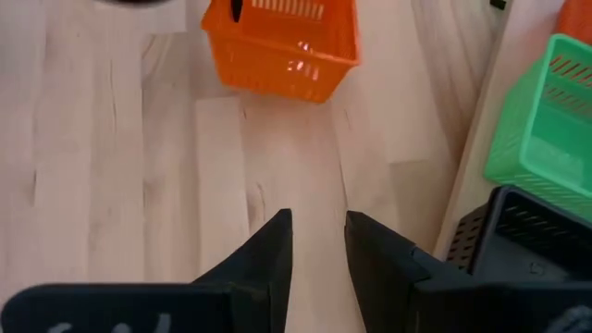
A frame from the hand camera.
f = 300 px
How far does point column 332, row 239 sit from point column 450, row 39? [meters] 0.261
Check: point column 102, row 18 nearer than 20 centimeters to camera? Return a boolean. false
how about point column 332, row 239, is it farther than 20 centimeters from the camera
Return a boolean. true
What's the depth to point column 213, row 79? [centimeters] 30.1
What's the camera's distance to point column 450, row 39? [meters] 0.337
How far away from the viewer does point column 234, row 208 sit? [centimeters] 27.2
